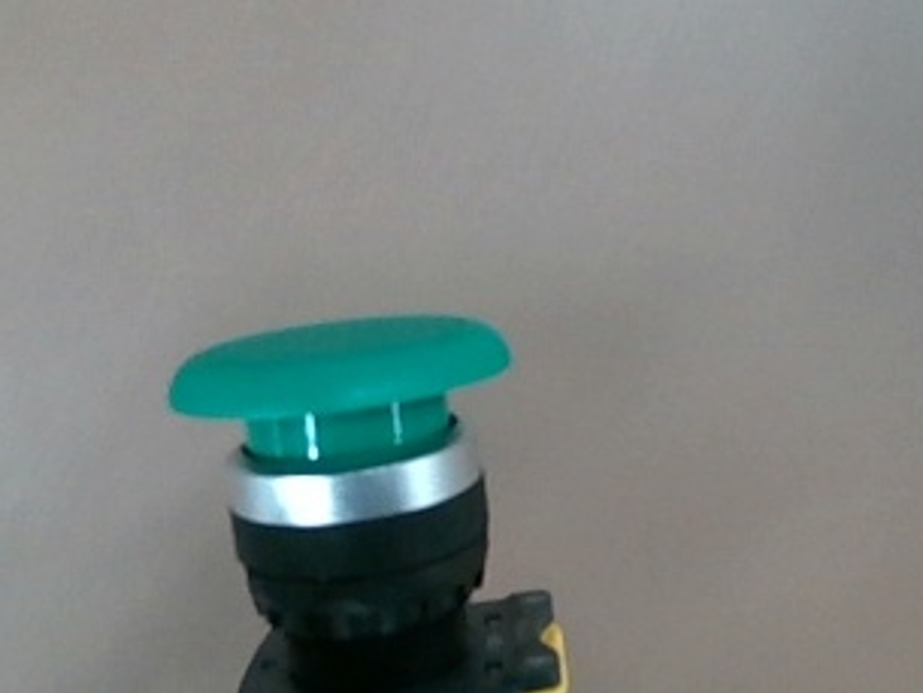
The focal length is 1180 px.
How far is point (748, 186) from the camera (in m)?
0.333
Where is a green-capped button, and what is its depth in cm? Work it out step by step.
Position in the image: (340, 391)
Endpoints: (191, 416), (496, 373)
Apparent size = sqrt((496 - 191)**2 + (416 - 373)**2) = 308 px
True size ~ 3.9 cm
Depth = focal length * true size / apparent size = 1180 * 3.9 / 308 = 14.9 cm
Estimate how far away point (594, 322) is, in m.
0.342
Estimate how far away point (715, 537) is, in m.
0.352
